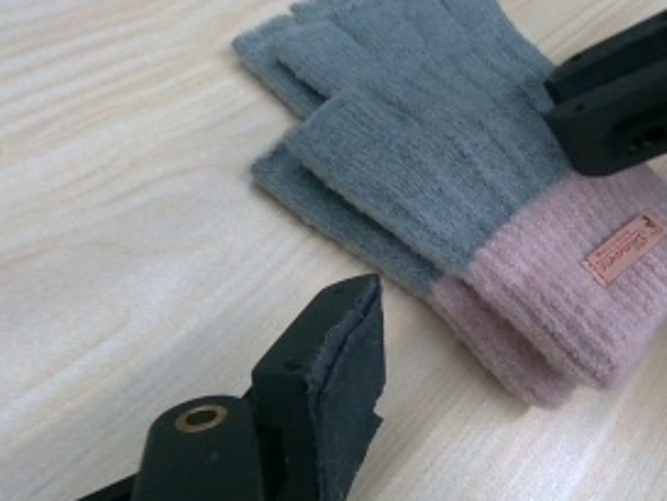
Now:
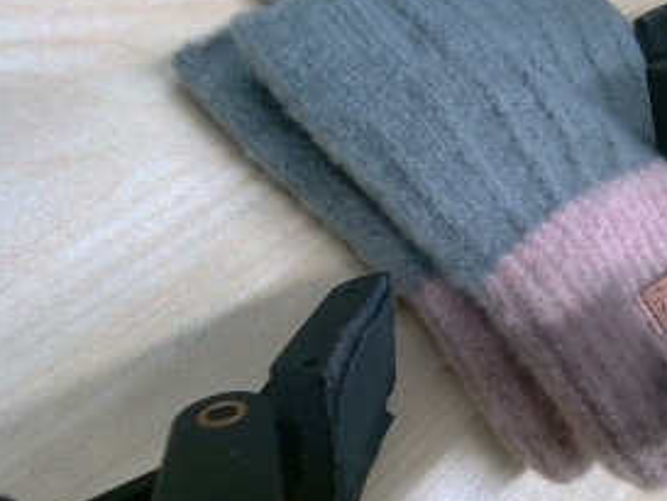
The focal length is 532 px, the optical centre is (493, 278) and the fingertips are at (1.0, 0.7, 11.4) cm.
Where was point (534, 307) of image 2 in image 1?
[502, 277]
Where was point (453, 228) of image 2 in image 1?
[443, 239]
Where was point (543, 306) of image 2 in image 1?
[508, 275]
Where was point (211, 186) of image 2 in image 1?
[285, 245]
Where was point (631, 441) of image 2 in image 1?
[583, 355]
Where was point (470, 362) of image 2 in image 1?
[473, 334]
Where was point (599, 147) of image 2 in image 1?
[545, 160]
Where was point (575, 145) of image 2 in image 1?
[524, 164]
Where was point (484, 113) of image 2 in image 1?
[454, 157]
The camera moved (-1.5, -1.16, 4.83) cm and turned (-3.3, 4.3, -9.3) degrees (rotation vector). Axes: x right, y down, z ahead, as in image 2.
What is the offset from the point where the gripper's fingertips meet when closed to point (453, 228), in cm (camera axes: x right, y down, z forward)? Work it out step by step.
In image 1: (443, 239)
Lens distortion: small
With the camera's turn undone = (443, 239) rotated by (3.3, -4.3, 9.3) degrees = (412, 197)
Parallax in x = 412 - 453 = -41 px
Pixels from centre = 412 - 493 = -81 px
Depth = (focal length · move right - pixels from centre · move ahead) / parallax = (532 · (-1.5) - (-81) · 4.83) / (-41) = (-798 - (-391.23)) / (-41) = -406.77 / (-41) = 9.9 cm
Right of the camera = (x - centre x) · depth / focal length = (453 - 493) · 9.9 / 532 = -0.7 cm
Down from the camera = (y - centre y) · depth / focal length = (228 - 278) · 9.9 / 532 = -0.9 cm
From the fingertips = (right, down, depth) - fingertips = (-0.7, -0.9, 9.9) - (1.0, 0.7, 11.4) = (-1.7, -1.6, -1.5) cm
Between the fingers? no
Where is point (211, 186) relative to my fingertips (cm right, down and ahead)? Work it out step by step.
In image 1: (285, 245)
Lens distortion: small
With the camera's turn undone = (285, 245) rotated by (3.3, -4.3, 9.3) degrees = (247, 175)
Parallax in x = 247 - 211 = 36 px
Pixels from centre = 247 - 493 = -246 px
Depth = (focal length · move right - pixels from centre · move ahead) / parallax = (532 · (-1.5) - (-246) · 4.83) / 36 = (-798 - (-1188.18)) / 36 = 390.18 / 36 = 10.8 cm
Right of the camera = (x - centre x) · depth / focal length = (211 - 493) · 10.8 / 532 = -5.7 cm
Down from the camera = (y - centre y) · depth / focal length = (186 - 278) · 10.8 / 532 = -1.9 cm
From the fingertips = (right, down, depth) - fingertips = (-5.7, -1.9, 10.8) - (1.0, 0.7, 11.4) = (-6.7, -2.6, -0.6) cm
Between the fingers? no
